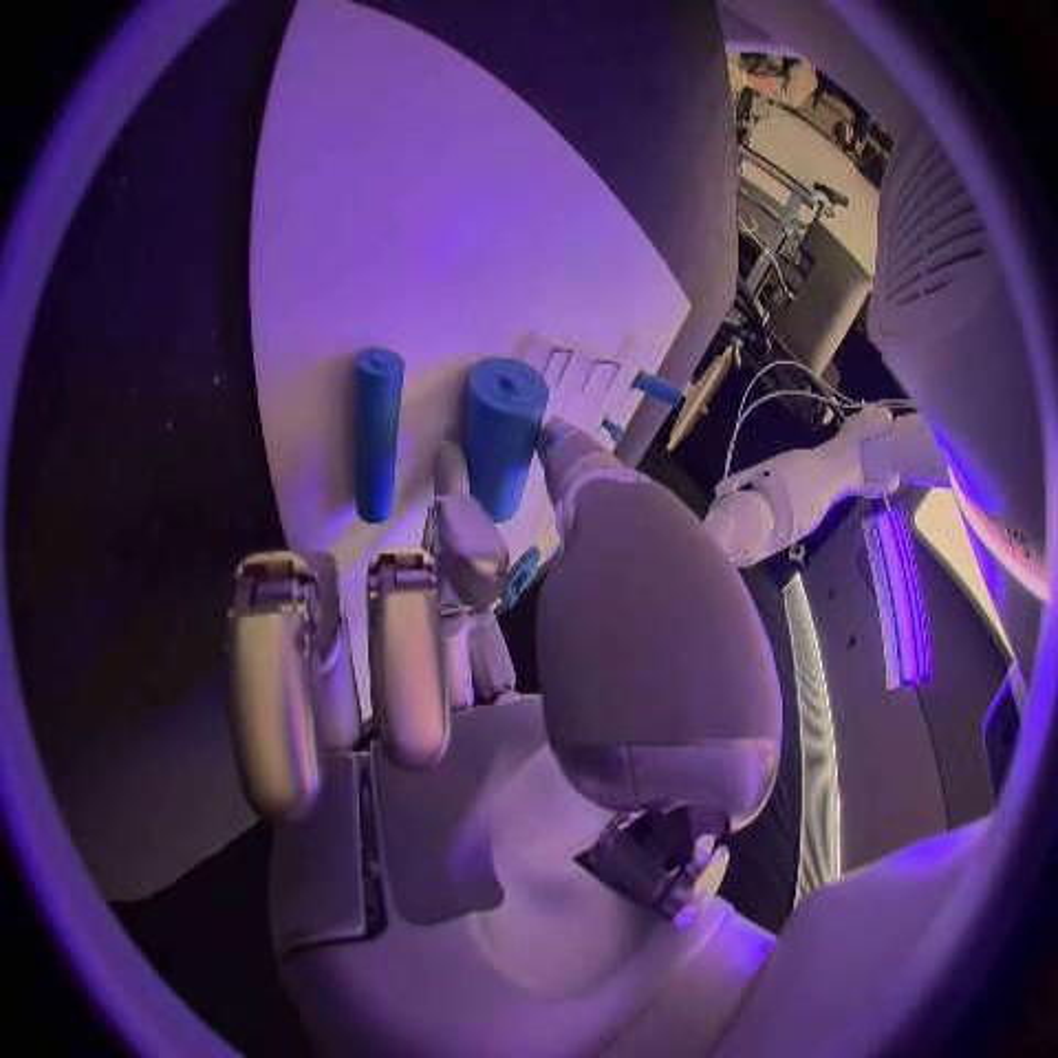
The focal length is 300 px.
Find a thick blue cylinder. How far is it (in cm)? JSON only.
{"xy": [375, 373], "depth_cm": 7.0}
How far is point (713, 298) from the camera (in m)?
0.34
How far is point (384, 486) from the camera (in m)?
0.10
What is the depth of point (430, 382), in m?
0.10
